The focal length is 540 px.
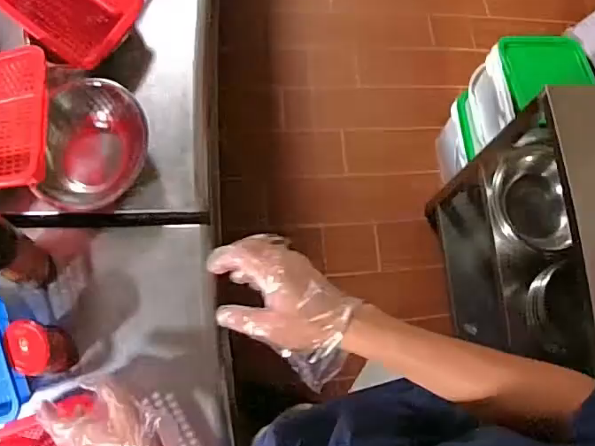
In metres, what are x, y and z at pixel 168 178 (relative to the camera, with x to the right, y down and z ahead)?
(-0.182, -0.059, 0.752)

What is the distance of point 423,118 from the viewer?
177.9 centimetres

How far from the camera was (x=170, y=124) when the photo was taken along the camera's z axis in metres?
0.777

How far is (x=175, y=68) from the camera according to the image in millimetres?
813

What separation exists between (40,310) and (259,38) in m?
1.324

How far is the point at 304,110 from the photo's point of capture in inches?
67.22

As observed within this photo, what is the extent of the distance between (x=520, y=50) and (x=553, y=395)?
3.101 ft

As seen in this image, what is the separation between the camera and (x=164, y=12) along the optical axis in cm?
85.0

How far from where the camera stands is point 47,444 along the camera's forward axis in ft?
2.118

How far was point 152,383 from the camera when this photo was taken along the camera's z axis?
69.1 centimetres

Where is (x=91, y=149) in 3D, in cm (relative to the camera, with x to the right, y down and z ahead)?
(-29.8, -9.5, 73.5)

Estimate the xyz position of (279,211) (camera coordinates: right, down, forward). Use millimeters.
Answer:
(-53, -34, 1631)

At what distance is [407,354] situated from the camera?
482 millimetres

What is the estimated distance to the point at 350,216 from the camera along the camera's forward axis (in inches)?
63.58
